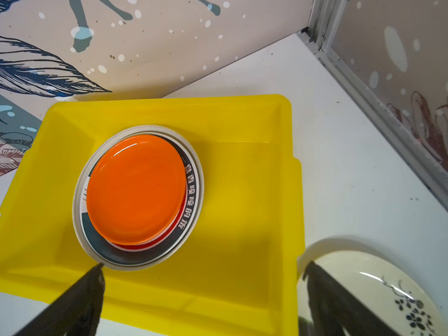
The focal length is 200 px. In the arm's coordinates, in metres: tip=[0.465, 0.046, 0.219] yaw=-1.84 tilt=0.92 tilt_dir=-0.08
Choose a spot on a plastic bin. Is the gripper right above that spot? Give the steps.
Plastic bin: at (20, 231)
Going straight down, the gripper lands at: (241, 264)
Offset right in the picture ≈ -0.290 m
Offset up in the picture ≈ 0.040 m
Picture right, in the arm's axes = (cos(yaw), sin(yaw)) = (cos(-1.84), sin(-1.84)) = (-0.266, -0.964)
Picture up, in the arm's axes = (-sin(yaw), cos(yaw)) = (0.964, -0.266)
Move = offset right × picture right + offset up × picture up = -0.290 × (-0.266, -0.964) + 0.040 × (0.964, -0.266) = (0.116, 0.269) m
New position = tip + move = (0.465, 0.046) + (0.116, 0.269) = (0.581, 0.315) m
Length of the move = √(0.116² + 0.269²) = 0.293 m
Lined up (within 0.02 m)? 0.293 ≥ 0.02, so no
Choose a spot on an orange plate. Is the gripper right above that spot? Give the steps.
Orange plate: at (137, 188)
Going straight down, the gripper lands at: (241, 264)
Offset right in the picture ≈ -0.146 m
Offset up in the picture ≈ 0.100 m
Picture right, in the arm's axes = (cos(yaw), sin(yaw)) = (cos(-1.84), sin(-1.84)) = (-0.266, -0.964)
Picture up, in the arm's axes = (-sin(yaw), cos(yaw)) = (0.964, -0.266)
Move = offset right × picture right + offset up × picture up = -0.146 × (-0.266, -0.964) + 0.100 × (0.964, -0.266) = (0.135, 0.114) m
New position = tip + move = (0.465, 0.046) + (0.135, 0.114) = (0.600, 0.160) m
Length of the move = √(0.135² + 0.114²) = 0.177 m
Lined up (within 0.02 m)? 0.177 ≥ 0.02, so no
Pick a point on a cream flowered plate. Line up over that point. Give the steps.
Cream flowered plate: at (382, 294)
Going straight down, the gripper lands at: (241, 264)
Offset right in the picture ≈ 0.156 m
Offset up in the picture ≈ -0.031 m
Picture right, in the arm's axes = (cos(yaw), sin(yaw)) = (cos(-1.84), sin(-1.84)) = (-0.266, -0.964)
Picture up, in the arm's axes = (-sin(yaw), cos(yaw)) = (0.964, -0.266)
Move = offset right × picture right + offset up × picture up = 0.156 × (-0.266, -0.964) + (-0.031) × (0.964, -0.266) = (-0.071, -0.142) m
New position = tip + move = (0.465, 0.046) + (-0.071, -0.142) = (0.394, -0.096) m
Length of the move = √((-0.071)² + (-0.142)²) = 0.159 m
Lined up already (within 0.02 m)? 0.159 ≥ 0.02, so no
